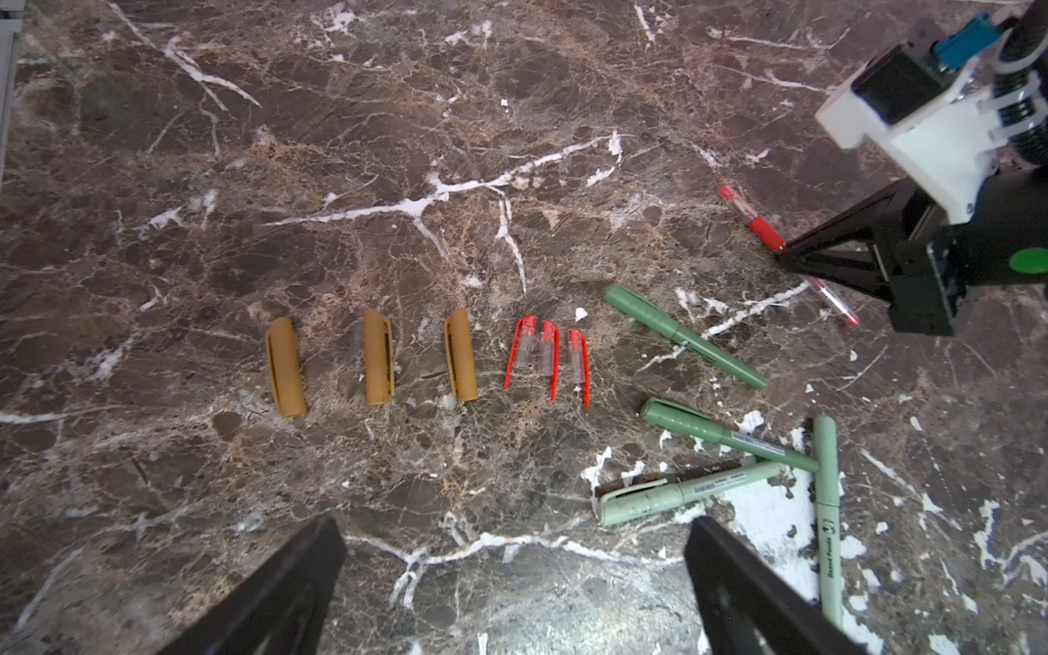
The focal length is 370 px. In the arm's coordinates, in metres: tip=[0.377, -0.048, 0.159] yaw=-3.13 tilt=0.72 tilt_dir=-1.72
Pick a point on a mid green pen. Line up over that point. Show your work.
Mid green pen: at (620, 296)
Spot straight below the gripper: (473, 470)
Offset right in the picture ≈ 0.104 m
Offset up in the picture ≈ 0.111 m
Picture right, in the arm's axes = (cos(yaw), sin(yaw)) = (cos(-3.13), sin(-3.13)) = (-1.000, -0.012)
Picture up, in the arm's axes = (-sin(yaw), cos(yaw)) = (0.012, -1.000)
Move = offset right * picture right + offset up * picture up = 0.104 * (-1.000, -0.012) + 0.111 * (0.012, -1.000) = (-0.103, -0.112) m
New position = tip + move = (0.377, -0.048) + (-0.103, -0.112) = (0.274, -0.160) m
Distance to move = sqrt((-0.103)^2 + (-0.112)^2) = 0.152 m
Lined up before moving (within 0.02 m)? 0.152 >= 0.02, so no
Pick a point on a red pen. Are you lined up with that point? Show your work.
Red pen: at (751, 216)
Spot straight below the gripper: (473, 470)
Offset right in the picture ≈ 0.232 m
Offset up in the picture ≈ 0.186 m
Picture right, in the arm's axes = (cos(yaw), sin(yaw)) = (cos(-3.13), sin(-3.13)) = (-1.000, -0.012)
Picture up, in the arm's axes = (-sin(yaw), cos(yaw)) = (0.012, -1.000)
Move = offset right * picture right + offset up * picture up = 0.232 * (-1.000, -0.012) + 0.186 * (0.012, -1.000) = (-0.230, -0.189) m
New position = tip + move = (0.377, -0.048) + (-0.230, -0.189) = (0.147, -0.237) m
Distance to move = sqrt((-0.230)^2 + (-0.189)^2) = 0.298 m
Lined up (within 0.02 m)? 0.298 >= 0.02, so no
